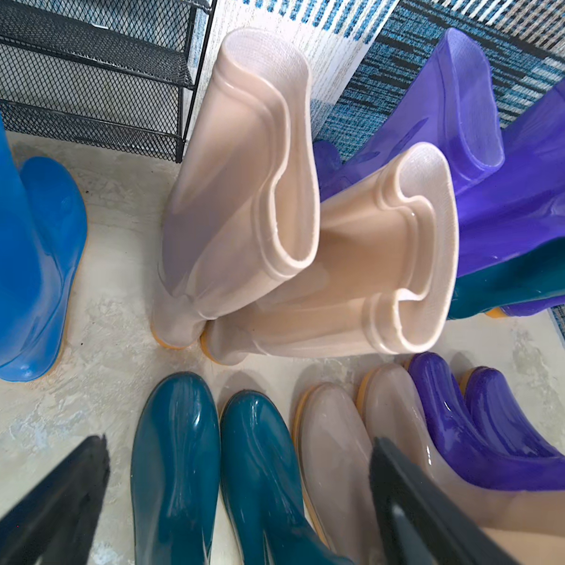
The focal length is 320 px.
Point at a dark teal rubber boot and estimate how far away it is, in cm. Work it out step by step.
Pixel: (176, 440)
Endpoints: (131, 468), (219, 468)
Size in pixels = 219 − 131 = 88 px
Physical size ≈ 8.2 cm
Distance = focal length × physical size ÷ size in pixels = 320 × 8.2 ÷ 88 = 29.8 cm
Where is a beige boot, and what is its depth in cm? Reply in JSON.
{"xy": [242, 210], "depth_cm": 17.8}
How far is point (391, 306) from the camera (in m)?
0.15
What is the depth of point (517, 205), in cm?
31.0
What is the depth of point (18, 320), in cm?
19.2
